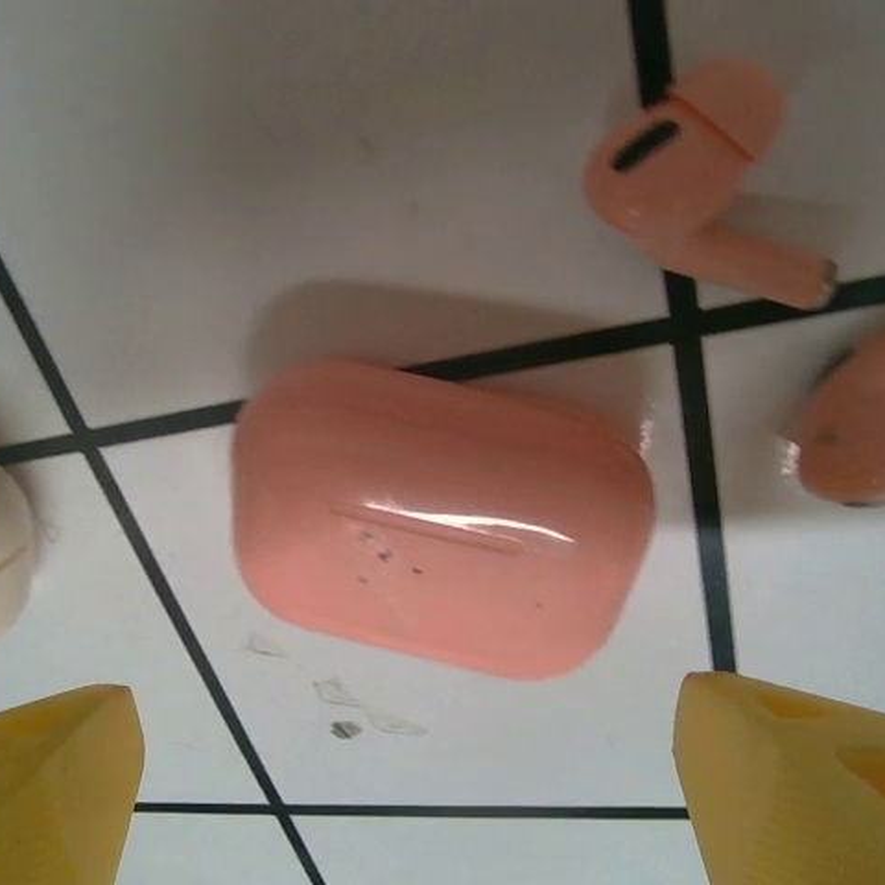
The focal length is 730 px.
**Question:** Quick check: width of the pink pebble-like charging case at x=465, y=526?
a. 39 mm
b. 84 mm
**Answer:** a

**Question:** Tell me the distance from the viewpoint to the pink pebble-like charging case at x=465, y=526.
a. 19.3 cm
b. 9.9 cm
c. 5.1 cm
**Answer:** b

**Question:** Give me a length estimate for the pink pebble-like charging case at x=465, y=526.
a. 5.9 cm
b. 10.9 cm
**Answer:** a

